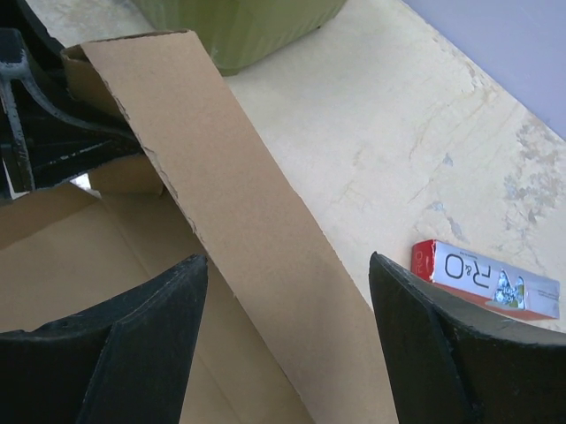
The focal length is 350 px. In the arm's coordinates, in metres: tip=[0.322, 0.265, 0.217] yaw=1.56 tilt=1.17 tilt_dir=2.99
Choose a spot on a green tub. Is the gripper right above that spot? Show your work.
Green tub: at (239, 31)
Spot straight below the gripper: (274, 265)
Gap right in the image ≈ -0.012 m
Gap up in the image ≈ 0.211 m
Image right, in the arm's axes = (cos(yaw), sin(yaw)) = (cos(1.56), sin(1.56)) = (0.011, 1.000)
Image up, in the arm's axes = (-sin(yaw), cos(yaw)) = (-1.000, 0.011)
Move = gap right × image right + gap up × image up = -0.012 × (0.011, 1.000) + 0.211 × (-1.000, 0.011) = (-0.211, -0.010) m
New position = tip + move = (0.322, 0.265) + (-0.211, -0.010) = (0.111, 0.255) m
Distance to move = √((-0.211)² + (-0.010)²) = 0.211 m
Lined up (within 0.02 m)? 0.211 ≥ 0.02, so no
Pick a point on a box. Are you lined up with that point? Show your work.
Box: at (506, 289)
Spot straight below the gripper: (274, 265)
Gap right in the image ≈ 0.312 m
Gap up in the image ≈ 0.004 m
Image right, in the arm's axes = (cos(yaw), sin(yaw)) = (cos(1.56), sin(1.56)) = (0.011, 1.000)
Image up, in the arm's axes = (-sin(yaw), cos(yaw)) = (-1.000, 0.011)
Move = gap right × image right + gap up × image up = 0.312 × (0.011, 1.000) + 0.004 × (-1.000, 0.011) = (-0.001, 0.312) m
New position = tip + move = (0.322, 0.265) + (-0.001, 0.312) = (0.321, 0.577) m
Distance to move = √((-0.001)² + 0.312²) = 0.312 m
Lined up (within 0.02 m)? 0.312 ≥ 0.02, so no
